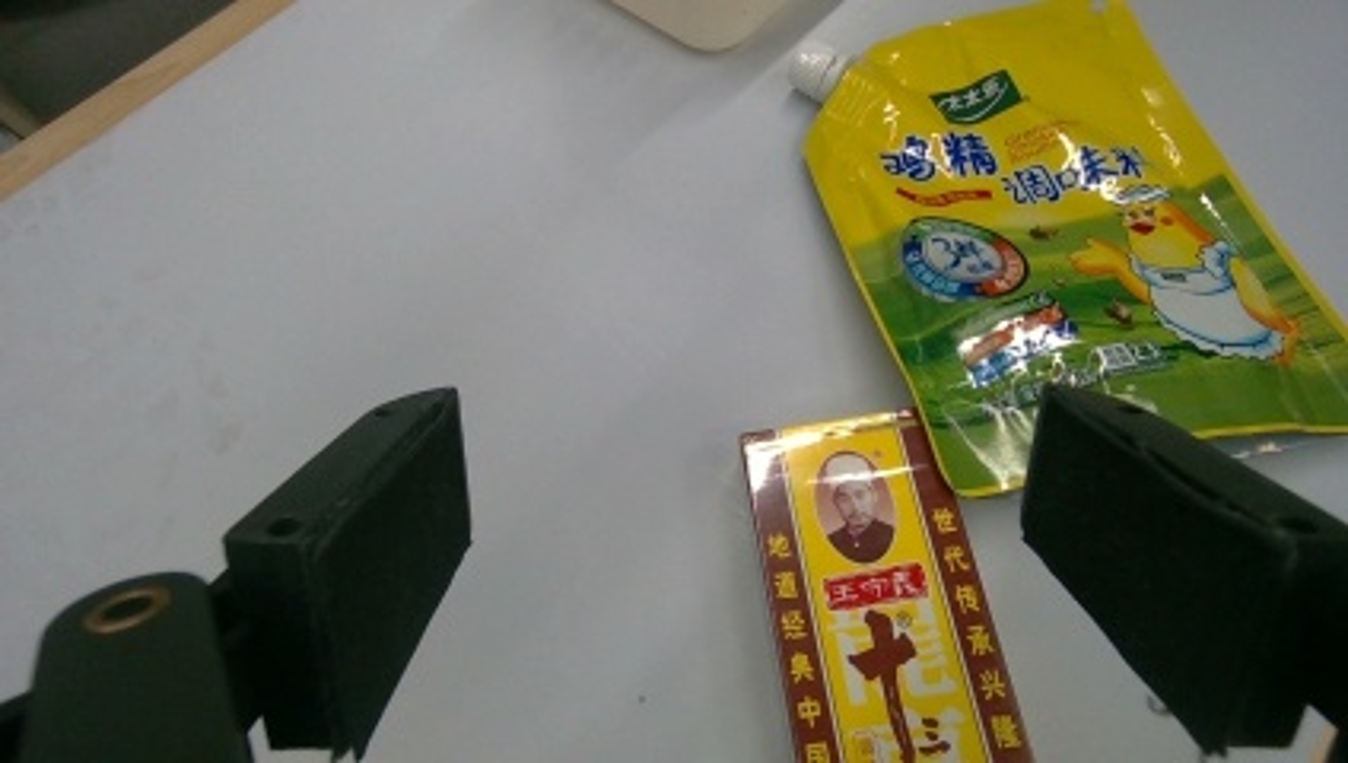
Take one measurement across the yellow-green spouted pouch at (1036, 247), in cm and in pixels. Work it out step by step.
Physical span ≈ 14.7 cm
Endpoints: (857, 281), (1254, 206)
Apparent span = sqrt((1254 - 857)^2 + (281 - 206)^2) = 404 px
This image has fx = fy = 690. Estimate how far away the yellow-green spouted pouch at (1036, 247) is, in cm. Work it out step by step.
Distance = focal length * physical span / apparent span = 690 * 14.7 / 404 = 25.1 cm
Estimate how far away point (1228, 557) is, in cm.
6.5
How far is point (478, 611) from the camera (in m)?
0.22
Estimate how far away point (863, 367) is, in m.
0.24
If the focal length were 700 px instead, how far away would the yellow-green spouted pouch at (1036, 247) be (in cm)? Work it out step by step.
Distance = focal length * physical span / apparent span = 700 * 14.7 / 404 = 25.5 cm
